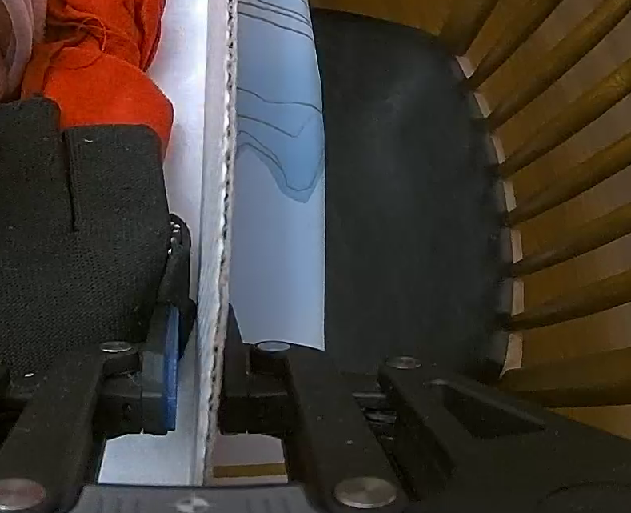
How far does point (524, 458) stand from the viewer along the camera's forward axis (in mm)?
65

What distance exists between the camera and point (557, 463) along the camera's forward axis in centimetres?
6.3

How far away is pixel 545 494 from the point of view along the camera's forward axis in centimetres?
5.8

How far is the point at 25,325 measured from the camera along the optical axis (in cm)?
12.1

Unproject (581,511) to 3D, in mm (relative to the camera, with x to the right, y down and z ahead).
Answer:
(29, 27, 54)

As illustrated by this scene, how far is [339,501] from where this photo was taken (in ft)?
0.192

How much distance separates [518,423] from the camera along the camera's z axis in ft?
0.253

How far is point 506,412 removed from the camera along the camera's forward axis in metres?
0.080

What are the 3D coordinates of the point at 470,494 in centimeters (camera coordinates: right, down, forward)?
(1.7, 2.5, 5.9)

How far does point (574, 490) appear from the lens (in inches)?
2.28
